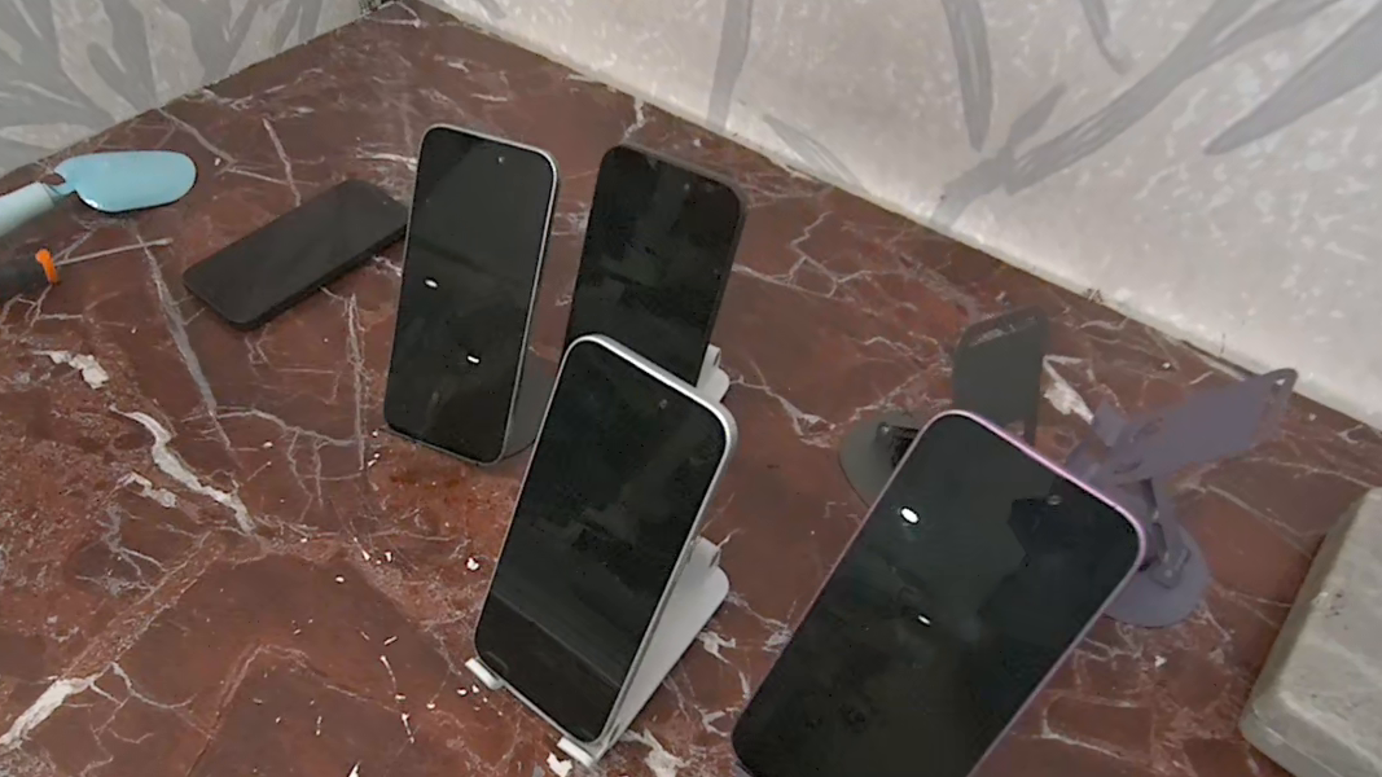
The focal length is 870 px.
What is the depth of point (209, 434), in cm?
48.3
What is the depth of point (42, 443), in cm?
47.4
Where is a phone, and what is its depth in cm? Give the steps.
Location: (307, 247)
Edges: (208, 305), (393, 198)
Apparent span = √((393 − 208)² + (305 − 198)²) = 214 px
True span ≈ 14.4 cm
Depth = focal length × true span ÷ apparent span = 870 × 14.4 ÷ 214 = 58.5 cm
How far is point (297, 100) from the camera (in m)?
0.708
